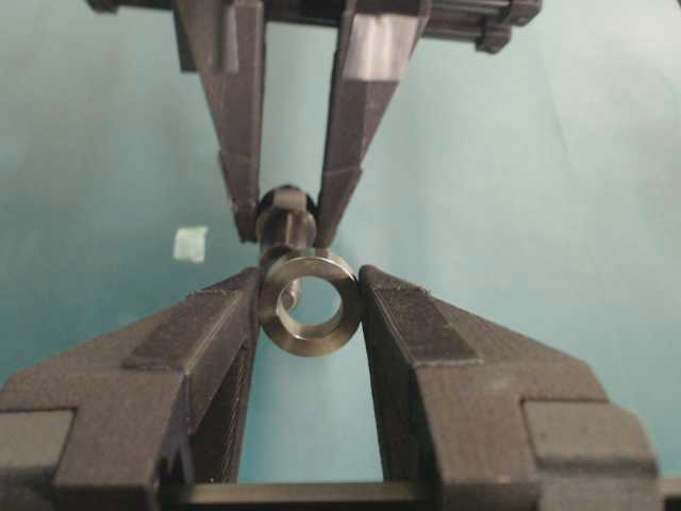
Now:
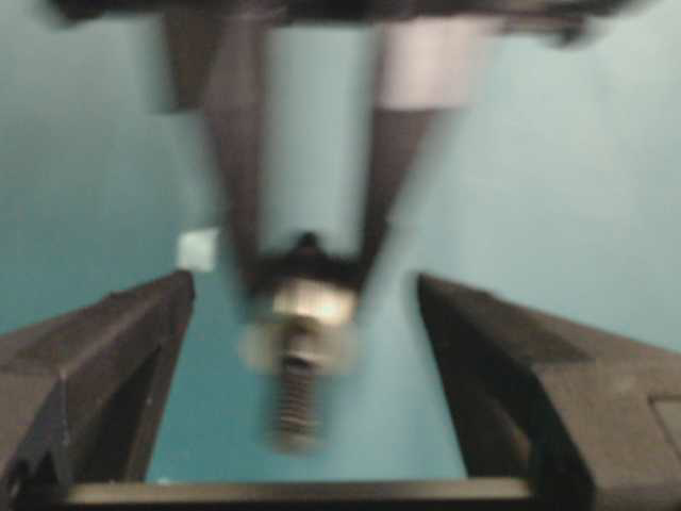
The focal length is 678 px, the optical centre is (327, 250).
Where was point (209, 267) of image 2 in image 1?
[201, 258]
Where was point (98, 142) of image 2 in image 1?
[105, 137]
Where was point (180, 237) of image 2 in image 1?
[177, 233]
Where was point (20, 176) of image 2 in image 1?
[29, 162]
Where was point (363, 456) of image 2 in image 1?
[341, 441]
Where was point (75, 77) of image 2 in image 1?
[87, 79]
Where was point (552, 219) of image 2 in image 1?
[523, 240]
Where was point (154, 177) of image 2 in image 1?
[156, 173]
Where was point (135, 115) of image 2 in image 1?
[142, 117]
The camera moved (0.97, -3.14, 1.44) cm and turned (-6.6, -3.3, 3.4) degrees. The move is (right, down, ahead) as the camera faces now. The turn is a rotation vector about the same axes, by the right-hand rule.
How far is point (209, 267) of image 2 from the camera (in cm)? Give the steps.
Match in image 1: (201, 258)
Lens distortion: small
Without the rotation = (201, 258) rotated by (6.6, 3.3, -3.4) degrees = (239, 186)
Parallax in y = 186 - 267 = -81 px
Pixels from centre = 186 - 250 = -64 px
Depth = (focal length * move down - pixels from centre * move ahead) / parallax = (678 * (-3.14) - (-64) * 1.44) / (-81) = (-2128.92 - (-92.16)) / (-81) = -2036.76 / (-81) = 25.1 cm
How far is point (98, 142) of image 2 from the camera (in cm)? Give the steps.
Match in image 1: (105, 137)
Lens distortion: small
Without the rotation = (105, 137) rotated by (6.6, 3.3, -3.4) degrees = (134, 70)
Parallax in y = 70 - 142 = -72 px
Pixels from centre = 70 - 250 = -180 px
Depth = (focal length * move down - pixels from centre * move ahead) / parallax = (678 * (-3.14) - (-180) * 1.44) / (-72) = (-2128.92 - (-259.2)) / (-72) = -1869.72 / (-72) = 26.0 cm
